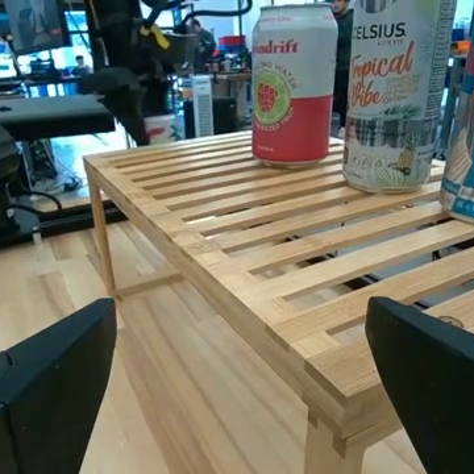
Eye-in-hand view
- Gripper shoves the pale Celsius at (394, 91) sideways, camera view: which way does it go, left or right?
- right
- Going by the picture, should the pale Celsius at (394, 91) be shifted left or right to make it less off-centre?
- left
